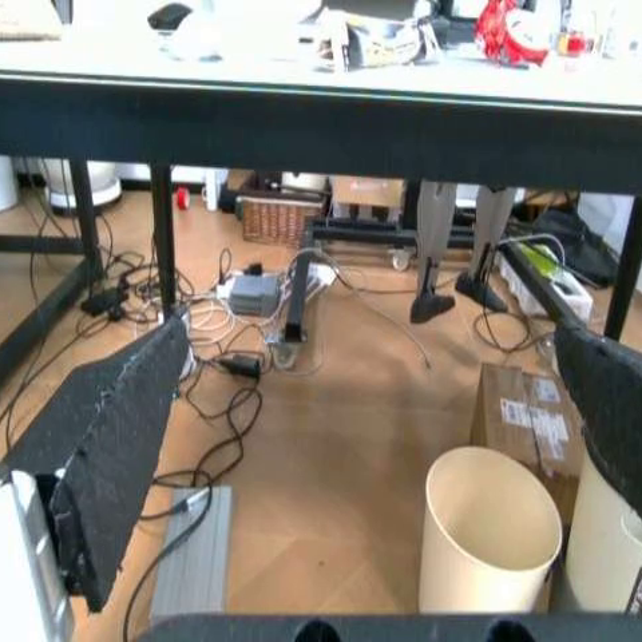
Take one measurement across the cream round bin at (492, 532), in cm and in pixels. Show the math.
True span ≈ 22.2 cm
Edge pixels: (425, 528), (561, 537)
Span in the image = √((561 - 425)² + (537 - 528)²) = 136 px
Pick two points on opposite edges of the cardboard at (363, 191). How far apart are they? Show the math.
True span ≈ 33.9 cm
Edge pixels: (334, 189), (403, 194)
Span in the image = √((403 - 334)² + (194 - 189)²) = 69 px
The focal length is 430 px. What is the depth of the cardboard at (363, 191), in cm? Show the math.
Depth = focal length × true span / span in the image = 430 × 33.9 / 69 = 211.3 cm
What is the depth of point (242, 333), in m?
1.61
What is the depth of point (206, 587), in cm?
85.0
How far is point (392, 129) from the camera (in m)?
0.28
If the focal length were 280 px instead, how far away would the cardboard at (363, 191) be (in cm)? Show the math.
Depth = focal length × true span / span in the image = 280 × 33.9 / 69 = 137.6 cm
